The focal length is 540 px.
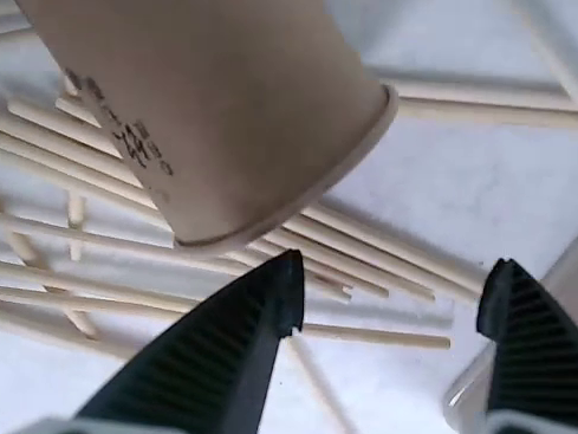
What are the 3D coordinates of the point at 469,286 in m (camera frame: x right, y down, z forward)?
(0.077, 0.030, 0.226)

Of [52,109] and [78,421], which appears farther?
[52,109]

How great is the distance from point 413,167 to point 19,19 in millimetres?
143

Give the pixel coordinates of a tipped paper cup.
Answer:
(182, 75)

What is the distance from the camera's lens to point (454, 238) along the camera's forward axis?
21.7 cm

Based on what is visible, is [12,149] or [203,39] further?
[12,149]

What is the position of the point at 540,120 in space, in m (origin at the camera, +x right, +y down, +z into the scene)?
(0.094, -0.036, 0.197)

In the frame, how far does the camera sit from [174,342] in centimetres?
10.3

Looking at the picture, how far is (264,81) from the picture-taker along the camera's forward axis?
126mm

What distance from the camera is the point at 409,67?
0.614 feet

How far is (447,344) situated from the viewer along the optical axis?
238mm

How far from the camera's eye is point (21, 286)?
8.49 inches

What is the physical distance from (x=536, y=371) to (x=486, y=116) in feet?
0.41

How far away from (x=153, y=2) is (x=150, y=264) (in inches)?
4.62

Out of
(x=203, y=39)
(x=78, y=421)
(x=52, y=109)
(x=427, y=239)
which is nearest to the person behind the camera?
(x=78, y=421)

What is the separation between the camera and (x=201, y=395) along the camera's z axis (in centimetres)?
9.2

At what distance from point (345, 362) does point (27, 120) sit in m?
0.16

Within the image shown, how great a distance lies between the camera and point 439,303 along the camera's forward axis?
23.0cm
